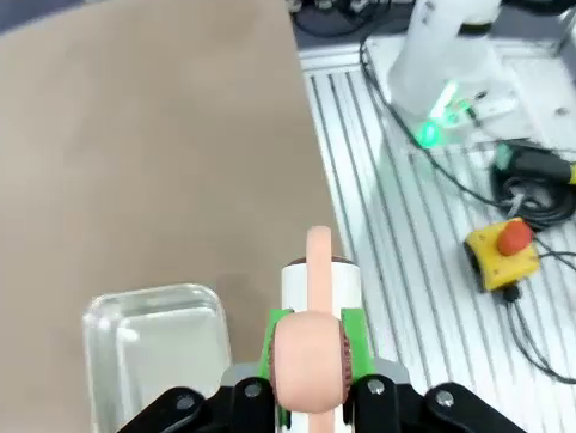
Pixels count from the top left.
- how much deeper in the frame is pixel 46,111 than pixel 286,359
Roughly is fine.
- about 401 mm
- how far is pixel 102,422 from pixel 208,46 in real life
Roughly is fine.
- about 459 mm
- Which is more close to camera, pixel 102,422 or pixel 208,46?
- pixel 102,422
